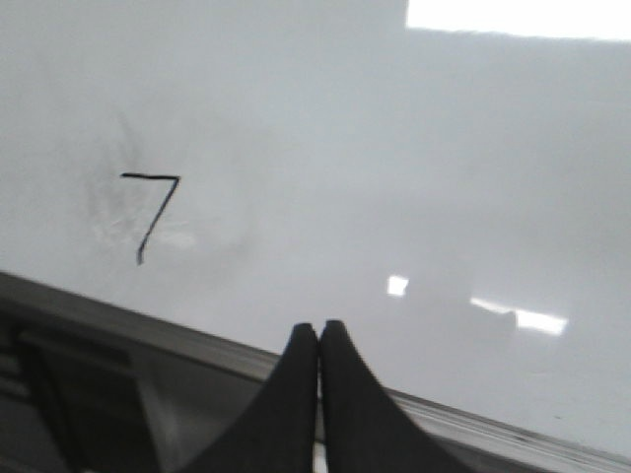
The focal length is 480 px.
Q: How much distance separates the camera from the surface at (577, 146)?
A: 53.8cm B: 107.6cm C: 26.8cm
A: C: 26.8cm
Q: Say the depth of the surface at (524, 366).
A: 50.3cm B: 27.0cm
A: B: 27.0cm
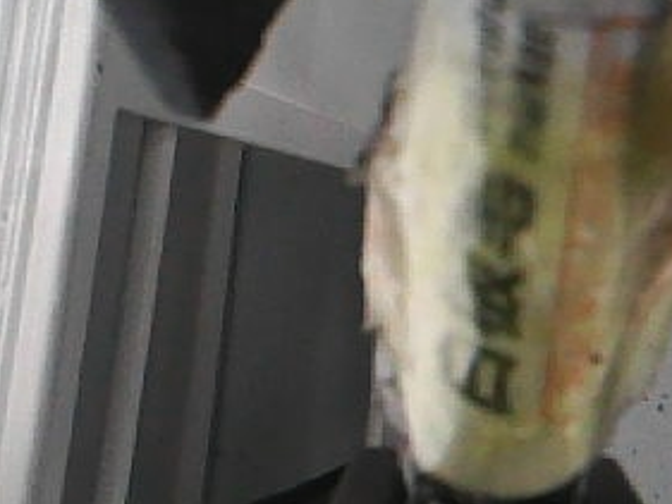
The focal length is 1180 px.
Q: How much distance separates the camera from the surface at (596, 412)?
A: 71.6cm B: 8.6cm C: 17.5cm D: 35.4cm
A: B: 8.6cm
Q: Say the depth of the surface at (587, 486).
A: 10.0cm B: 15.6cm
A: A: 10.0cm
